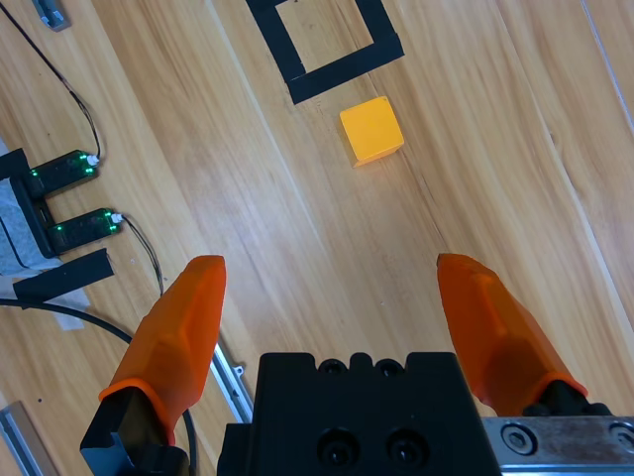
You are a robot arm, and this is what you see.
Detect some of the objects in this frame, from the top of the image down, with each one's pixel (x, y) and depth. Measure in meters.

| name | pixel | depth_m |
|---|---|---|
| black tape strip | [378, 24] | 0.323 |
| black tape square | [386, 47] | 0.324 |
| black tape strip | [283, 51] | 0.324 |
| black tape strip | [375, 55] | 0.325 |
| orange cube | [372, 130] | 0.289 |
| black tape strip | [15, 163] | 0.327 |
| black tape strip | [86, 270] | 0.334 |

